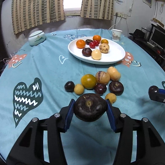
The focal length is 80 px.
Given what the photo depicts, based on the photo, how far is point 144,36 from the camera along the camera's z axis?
80.4 cm

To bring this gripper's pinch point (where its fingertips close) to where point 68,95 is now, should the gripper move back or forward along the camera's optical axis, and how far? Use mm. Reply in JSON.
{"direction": "forward", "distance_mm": 66}

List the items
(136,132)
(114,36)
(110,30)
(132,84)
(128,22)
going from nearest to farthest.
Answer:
(136,132)
(132,84)
(114,36)
(110,30)
(128,22)

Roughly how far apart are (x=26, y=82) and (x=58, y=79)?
126 millimetres

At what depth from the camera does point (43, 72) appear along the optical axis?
24.9cm

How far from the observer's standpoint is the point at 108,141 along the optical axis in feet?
0.39

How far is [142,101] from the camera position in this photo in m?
0.17

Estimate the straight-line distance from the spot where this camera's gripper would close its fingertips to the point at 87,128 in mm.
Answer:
67

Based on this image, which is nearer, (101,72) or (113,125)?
(113,125)

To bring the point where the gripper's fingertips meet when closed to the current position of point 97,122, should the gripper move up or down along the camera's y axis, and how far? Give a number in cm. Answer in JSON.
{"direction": "down", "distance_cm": 5.6}

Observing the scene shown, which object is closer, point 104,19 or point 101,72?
point 101,72

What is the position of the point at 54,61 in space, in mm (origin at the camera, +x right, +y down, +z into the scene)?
(-110, -81, 287)

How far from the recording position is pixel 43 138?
122 mm

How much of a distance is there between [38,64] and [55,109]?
20.8 centimetres

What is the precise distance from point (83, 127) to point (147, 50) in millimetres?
1188

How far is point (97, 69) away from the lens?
25.7 centimetres

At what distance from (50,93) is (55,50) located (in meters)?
0.24

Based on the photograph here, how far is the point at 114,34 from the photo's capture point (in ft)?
1.36

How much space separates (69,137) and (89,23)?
1.27 metres

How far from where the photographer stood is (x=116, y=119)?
0.07 metres

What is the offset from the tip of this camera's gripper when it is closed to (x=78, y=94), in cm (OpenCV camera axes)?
(-2.2, -0.1, 6.2)

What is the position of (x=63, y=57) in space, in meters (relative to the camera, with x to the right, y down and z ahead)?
(-0.078, -0.099, 0.298)

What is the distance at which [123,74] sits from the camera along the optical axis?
237 mm

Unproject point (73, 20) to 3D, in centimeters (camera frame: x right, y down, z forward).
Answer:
(-15.0, -88.4, 85.2)

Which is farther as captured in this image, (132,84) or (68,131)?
(132,84)

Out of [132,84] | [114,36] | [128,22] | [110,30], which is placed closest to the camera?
[132,84]

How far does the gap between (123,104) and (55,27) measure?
123.2cm
